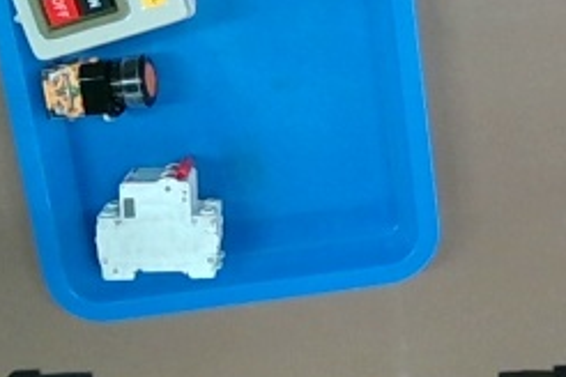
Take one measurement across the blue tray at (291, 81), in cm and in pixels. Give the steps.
True span ≈ 26.3 cm
Edge pixels: (1, 73), (416, 20)
Apparent span = √((416 − 1)² + (73 − 20)²) = 418 px
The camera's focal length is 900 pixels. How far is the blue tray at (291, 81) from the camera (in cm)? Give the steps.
Depth = focal length × true span / apparent span = 900 × 26.3 / 418 = 56.6 cm
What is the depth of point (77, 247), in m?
0.593
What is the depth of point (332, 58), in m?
0.594
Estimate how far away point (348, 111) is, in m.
0.602
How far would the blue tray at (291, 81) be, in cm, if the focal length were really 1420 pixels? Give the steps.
Depth = focal length × true span / apparent span = 1420 × 26.3 / 418 = 89.3 cm
